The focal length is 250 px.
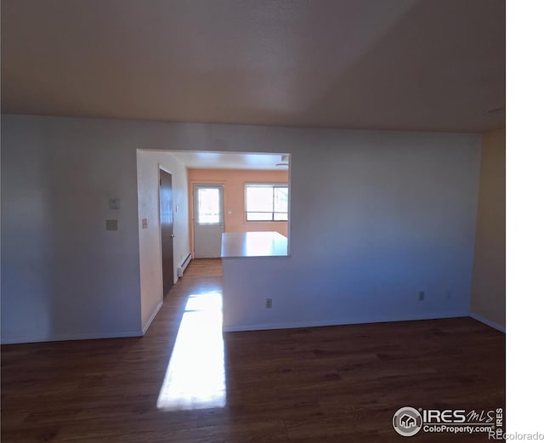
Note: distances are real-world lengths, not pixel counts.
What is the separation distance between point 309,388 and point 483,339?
210 centimetres

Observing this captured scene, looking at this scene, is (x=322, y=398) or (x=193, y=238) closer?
(x=322, y=398)

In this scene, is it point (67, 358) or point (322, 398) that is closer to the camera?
point (322, 398)

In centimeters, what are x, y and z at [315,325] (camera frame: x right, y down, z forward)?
(52, 123, 302)

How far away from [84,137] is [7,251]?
4.45ft

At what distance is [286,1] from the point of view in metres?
1.04

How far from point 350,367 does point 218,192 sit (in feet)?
17.5

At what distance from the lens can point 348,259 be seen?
9.89 ft

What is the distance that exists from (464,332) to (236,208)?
524 cm

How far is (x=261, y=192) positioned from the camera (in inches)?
273

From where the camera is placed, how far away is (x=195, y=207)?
662 cm

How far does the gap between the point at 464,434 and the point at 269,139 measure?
2.84 m

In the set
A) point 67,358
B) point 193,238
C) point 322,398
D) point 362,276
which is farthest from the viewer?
point 193,238

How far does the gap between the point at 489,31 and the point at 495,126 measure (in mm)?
2107

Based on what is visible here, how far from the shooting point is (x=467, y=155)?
10.2ft

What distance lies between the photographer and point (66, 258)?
8.57 ft

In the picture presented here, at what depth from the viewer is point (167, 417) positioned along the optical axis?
5.58 feet

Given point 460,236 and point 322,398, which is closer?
point 322,398

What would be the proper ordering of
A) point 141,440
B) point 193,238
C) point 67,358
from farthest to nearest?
point 193,238, point 67,358, point 141,440

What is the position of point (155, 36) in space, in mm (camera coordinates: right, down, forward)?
(-573, -916, 1257)

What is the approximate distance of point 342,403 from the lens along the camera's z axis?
1.83m

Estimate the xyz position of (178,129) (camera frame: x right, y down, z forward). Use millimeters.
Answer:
(-981, -959, 2656)

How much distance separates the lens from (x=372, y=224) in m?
3.03
